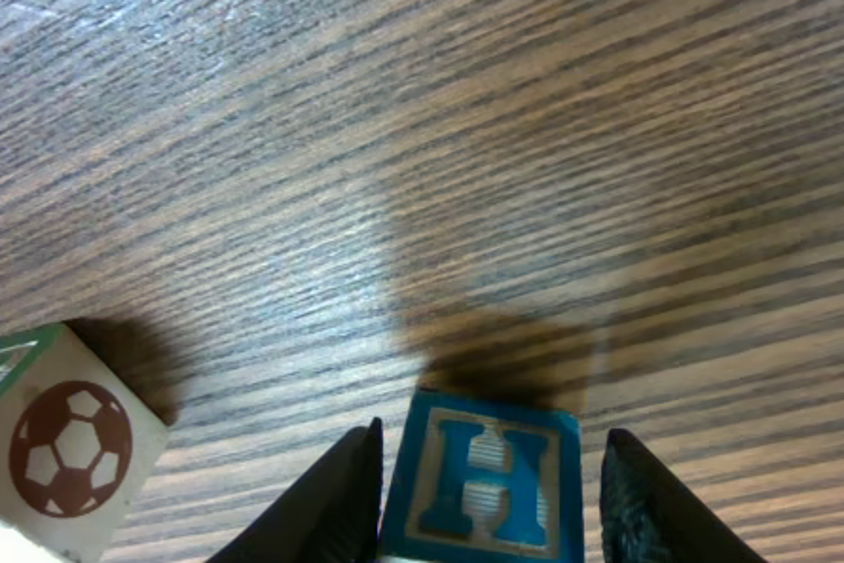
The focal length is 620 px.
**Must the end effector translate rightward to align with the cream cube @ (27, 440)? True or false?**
False

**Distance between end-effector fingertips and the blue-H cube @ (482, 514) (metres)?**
0.012 m

